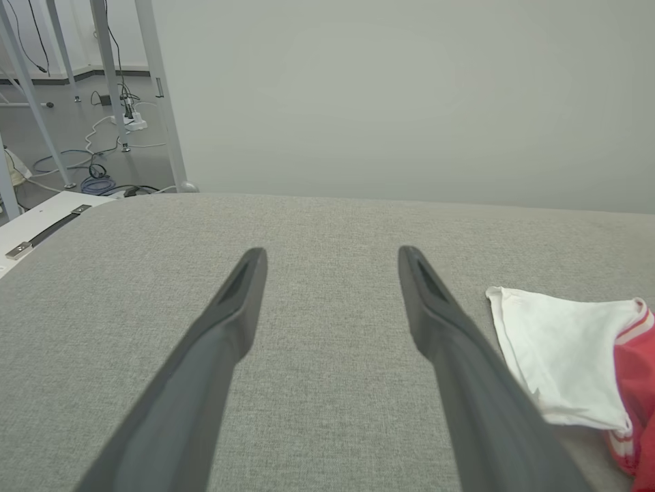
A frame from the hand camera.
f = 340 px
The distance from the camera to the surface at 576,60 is 525 millimetres.
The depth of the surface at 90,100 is 2061 millimetres.
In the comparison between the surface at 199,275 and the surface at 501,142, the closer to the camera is the surface at 199,275.
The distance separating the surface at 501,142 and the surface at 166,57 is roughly 628 millimetres.
